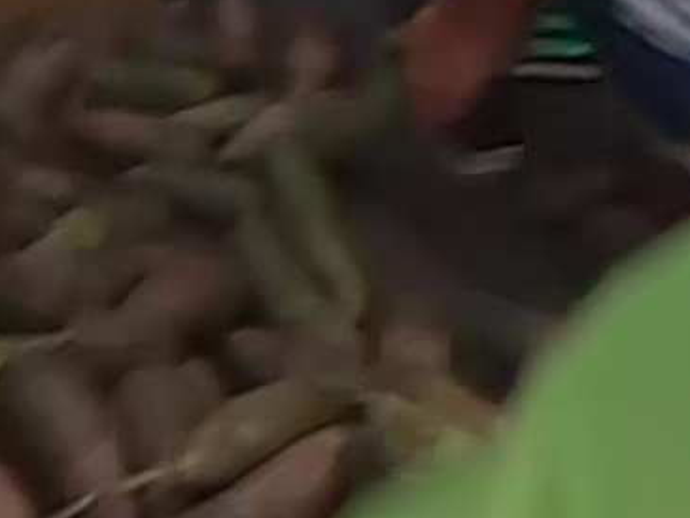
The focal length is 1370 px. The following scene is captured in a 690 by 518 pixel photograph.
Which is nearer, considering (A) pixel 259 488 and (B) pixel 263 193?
(A) pixel 259 488

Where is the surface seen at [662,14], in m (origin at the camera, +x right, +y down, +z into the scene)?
(0.242, -0.188, 1.074)

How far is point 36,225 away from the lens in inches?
47.05

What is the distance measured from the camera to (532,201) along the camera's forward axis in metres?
1.430

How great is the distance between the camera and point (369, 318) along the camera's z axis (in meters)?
1.201

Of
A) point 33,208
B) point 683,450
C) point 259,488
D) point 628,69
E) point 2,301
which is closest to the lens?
point 683,450

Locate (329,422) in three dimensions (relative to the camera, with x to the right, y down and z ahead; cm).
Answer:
(-1.0, 10.8, 91.3)

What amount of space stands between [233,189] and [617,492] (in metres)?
1.222

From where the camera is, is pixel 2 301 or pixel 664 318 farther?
pixel 2 301

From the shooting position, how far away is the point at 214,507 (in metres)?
0.869

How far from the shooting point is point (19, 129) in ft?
4.667

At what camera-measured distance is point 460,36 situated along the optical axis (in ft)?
4.053

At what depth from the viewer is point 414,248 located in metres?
1.452

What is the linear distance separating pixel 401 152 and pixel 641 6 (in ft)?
1.231

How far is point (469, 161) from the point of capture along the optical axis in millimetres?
1405

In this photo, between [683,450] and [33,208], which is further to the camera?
[33,208]

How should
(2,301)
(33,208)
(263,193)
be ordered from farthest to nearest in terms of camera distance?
1. (263,193)
2. (33,208)
3. (2,301)

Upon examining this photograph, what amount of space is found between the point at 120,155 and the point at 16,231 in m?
0.318

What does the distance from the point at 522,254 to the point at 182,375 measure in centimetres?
55.6

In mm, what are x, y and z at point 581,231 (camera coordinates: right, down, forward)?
(243, -29, 1455)

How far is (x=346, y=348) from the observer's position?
1.119 meters

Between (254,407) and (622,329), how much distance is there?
0.752m

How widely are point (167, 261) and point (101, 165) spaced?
0.310 meters
